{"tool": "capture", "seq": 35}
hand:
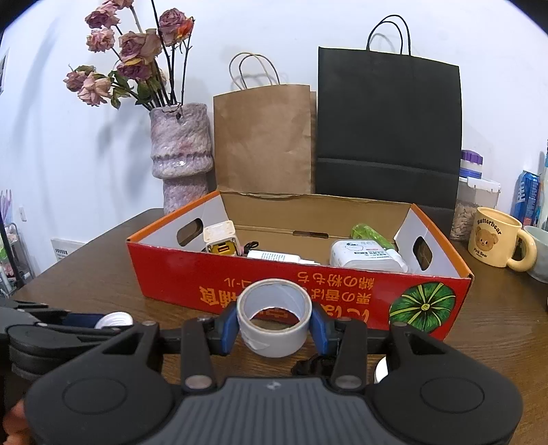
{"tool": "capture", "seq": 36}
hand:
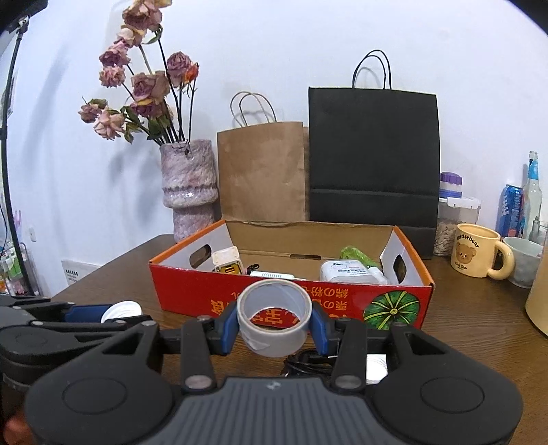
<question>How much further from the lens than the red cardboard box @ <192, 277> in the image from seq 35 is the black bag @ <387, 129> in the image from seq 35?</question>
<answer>About 127 mm</answer>
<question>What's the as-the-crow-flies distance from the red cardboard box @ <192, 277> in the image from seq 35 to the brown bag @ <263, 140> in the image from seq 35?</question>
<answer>About 328 mm</answer>
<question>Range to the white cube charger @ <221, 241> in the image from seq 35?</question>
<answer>About 292 mm</answer>
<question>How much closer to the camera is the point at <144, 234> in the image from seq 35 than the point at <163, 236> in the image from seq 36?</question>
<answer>422 mm</answer>
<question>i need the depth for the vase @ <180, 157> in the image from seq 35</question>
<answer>About 452 mm</answer>
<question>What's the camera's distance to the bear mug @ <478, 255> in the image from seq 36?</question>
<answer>About 344 mm</answer>
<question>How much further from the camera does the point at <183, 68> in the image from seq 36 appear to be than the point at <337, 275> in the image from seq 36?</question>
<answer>About 58 mm</answer>
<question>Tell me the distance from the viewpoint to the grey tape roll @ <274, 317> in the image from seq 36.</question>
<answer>About 273 mm</answer>
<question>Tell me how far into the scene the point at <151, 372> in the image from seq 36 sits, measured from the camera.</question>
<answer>About 55 mm</answer>
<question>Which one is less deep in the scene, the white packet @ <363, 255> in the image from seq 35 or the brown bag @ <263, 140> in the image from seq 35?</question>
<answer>The white packet</answer>
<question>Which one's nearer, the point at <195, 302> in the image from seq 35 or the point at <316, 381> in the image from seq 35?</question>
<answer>The point at <316, 381> in the image from seq 35</answer>
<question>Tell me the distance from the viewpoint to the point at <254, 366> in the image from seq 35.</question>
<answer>About 187 mm</answer>
